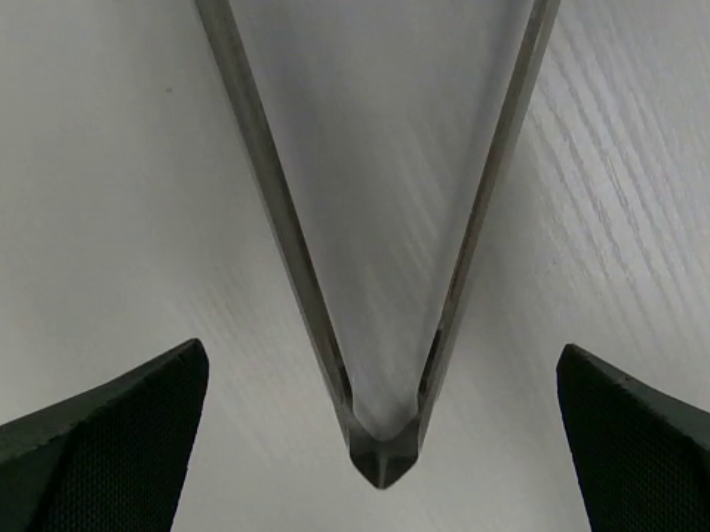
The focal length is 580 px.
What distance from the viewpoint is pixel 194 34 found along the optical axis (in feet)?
0.545

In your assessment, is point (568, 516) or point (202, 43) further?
point (568, 516)

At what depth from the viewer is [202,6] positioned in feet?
0.536

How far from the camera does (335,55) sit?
0.163 meters

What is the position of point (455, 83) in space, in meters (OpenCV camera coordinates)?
(0.028, -0.050, 0.161)

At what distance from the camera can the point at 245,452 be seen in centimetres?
20.8

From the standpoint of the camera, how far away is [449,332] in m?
0.184

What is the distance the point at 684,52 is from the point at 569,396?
9.7 cm

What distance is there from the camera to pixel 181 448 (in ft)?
0.435

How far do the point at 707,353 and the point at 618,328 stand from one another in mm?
30

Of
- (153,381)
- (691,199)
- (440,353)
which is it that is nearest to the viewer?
(153,381)

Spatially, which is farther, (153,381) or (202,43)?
(202,43)

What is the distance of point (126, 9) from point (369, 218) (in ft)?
0.291

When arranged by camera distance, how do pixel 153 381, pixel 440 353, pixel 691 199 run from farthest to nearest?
pixel 440 353 > pixel 691 199 > pixel 153 381

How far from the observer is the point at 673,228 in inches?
6.52

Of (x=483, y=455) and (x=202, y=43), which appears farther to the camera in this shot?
(x=483, y=455)

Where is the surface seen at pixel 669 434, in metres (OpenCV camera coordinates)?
(0.050, 0.027, 0.087)

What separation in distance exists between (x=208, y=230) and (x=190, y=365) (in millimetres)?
56

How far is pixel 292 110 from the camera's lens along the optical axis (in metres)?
0.169

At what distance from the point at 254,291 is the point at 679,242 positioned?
131 mm

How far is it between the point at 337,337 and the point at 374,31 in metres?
0.092

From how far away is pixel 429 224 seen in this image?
0.571 ft

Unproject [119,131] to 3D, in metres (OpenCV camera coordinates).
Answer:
(-0.069, -0.040, 0.177)
